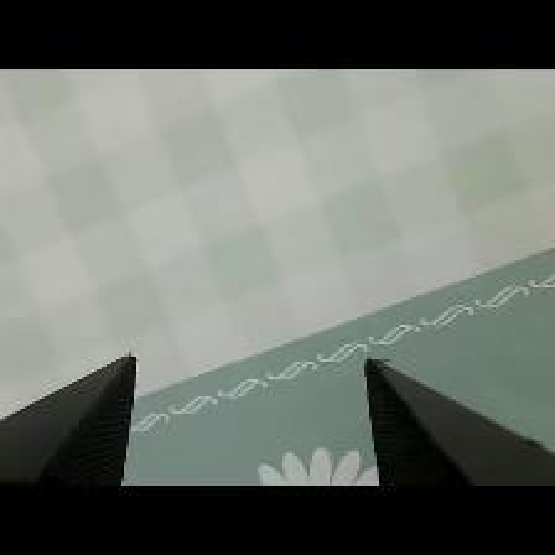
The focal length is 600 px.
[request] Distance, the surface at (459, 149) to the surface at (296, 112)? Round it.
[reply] 10 cm
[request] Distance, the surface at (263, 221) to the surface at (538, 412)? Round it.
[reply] 21 cm
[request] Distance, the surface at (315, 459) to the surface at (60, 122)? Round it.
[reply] 27 cm
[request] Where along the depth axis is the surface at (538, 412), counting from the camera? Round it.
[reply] 38 cm
